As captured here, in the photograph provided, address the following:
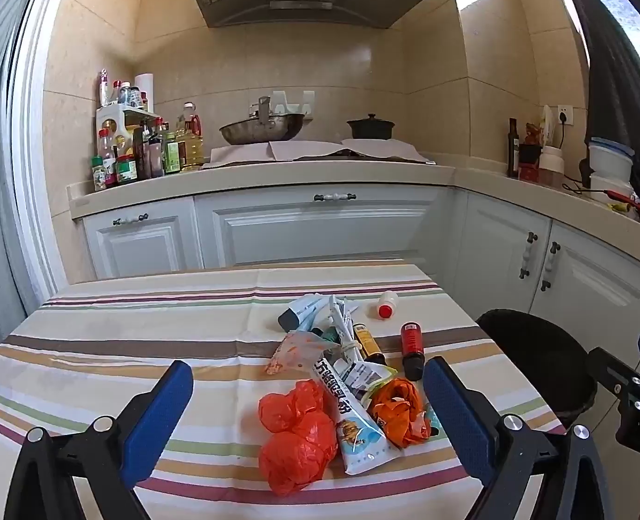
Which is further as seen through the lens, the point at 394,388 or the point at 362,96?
the point at 362,96

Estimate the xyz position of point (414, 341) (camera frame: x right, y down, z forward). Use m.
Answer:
(0.099, 0.083, 0.274)

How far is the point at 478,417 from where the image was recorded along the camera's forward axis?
67 mm

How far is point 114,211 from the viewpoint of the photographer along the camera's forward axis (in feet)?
2.185

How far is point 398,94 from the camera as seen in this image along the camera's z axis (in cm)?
123.3

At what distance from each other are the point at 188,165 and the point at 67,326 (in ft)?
2.595

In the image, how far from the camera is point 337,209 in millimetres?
813

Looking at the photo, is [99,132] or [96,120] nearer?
[99,132]

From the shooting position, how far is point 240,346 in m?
0.302

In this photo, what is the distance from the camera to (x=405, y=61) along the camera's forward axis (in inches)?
45.67

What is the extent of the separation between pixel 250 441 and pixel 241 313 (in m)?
0.205

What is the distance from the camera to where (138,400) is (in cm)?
7.1

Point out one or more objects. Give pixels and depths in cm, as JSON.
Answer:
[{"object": "bunched orange bag", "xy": [399, 411], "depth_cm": 18.2}, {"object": "pale blue-white tube", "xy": [303, 311], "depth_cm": 33.3}, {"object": "long white snack wrapper", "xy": [352, 413], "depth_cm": 18.4}, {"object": "smaller yellow-labelled bottle", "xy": [367, 341], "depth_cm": 27.6}]

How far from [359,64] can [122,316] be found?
140.6cm

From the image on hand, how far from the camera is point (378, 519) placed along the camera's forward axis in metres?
0.122

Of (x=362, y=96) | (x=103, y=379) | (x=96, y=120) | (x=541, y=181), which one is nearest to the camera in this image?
(x=103, y=379)

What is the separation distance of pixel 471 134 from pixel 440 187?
28.5 cm

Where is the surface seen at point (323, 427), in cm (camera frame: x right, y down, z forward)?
(0.3, 11.1, 16.6)
